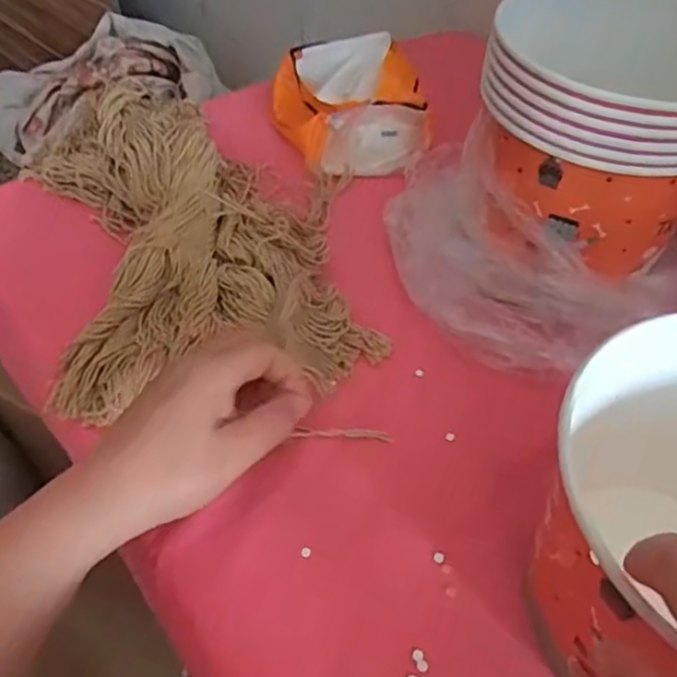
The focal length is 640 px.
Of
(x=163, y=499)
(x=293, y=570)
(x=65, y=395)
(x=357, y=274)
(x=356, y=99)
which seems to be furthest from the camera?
(x=356, y=99)

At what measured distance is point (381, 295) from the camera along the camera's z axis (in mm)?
467

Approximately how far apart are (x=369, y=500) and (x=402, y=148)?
33.6 centimetres

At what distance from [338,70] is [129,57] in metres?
0.625

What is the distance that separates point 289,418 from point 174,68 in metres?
0.937

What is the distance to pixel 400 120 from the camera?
56.5 centimetres

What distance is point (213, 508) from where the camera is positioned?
0.354 metres

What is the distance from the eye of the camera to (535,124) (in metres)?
0.370

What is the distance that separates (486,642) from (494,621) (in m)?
0.012

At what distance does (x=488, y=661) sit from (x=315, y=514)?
11.4 centimetres

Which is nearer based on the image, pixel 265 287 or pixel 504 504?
pixel 504 504

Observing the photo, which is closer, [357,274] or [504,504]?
[504,504]

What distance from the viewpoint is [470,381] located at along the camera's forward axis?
1.363 feet

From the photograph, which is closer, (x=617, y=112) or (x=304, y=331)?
(x=617, y=112)

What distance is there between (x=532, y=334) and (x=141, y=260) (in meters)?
0.262

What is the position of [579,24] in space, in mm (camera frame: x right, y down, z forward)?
(147, -192, 392)

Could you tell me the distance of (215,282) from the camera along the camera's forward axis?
0.419 metres

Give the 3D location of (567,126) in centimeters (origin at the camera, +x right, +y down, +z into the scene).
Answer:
(12.8, -11.8, 35.8)

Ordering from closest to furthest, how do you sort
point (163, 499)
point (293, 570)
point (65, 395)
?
point (163, 499) → point (293, 570) → point (65, 395)

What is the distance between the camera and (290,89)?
0.614m

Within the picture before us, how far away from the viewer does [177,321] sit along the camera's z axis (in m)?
0.419

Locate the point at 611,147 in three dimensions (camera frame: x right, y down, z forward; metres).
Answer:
(0.153, -0.107, 0.359)

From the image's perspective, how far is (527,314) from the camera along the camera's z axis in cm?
42.2
